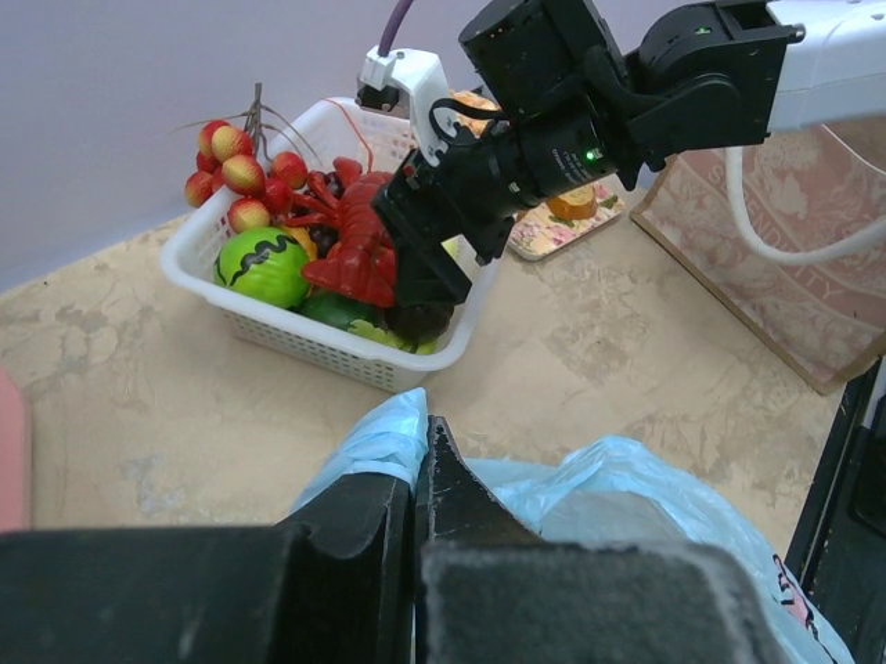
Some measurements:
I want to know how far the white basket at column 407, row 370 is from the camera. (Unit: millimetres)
around 447 millimetres
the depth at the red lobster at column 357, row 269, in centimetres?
around 44.7 centimetres
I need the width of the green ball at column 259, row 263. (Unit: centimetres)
around 7.1 centimetres
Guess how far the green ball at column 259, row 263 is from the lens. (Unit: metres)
around 0.437 metres
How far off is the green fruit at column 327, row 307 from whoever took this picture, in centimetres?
around 46.7 centimetres
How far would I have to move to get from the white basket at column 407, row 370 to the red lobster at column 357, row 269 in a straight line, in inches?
around 3.7 inches
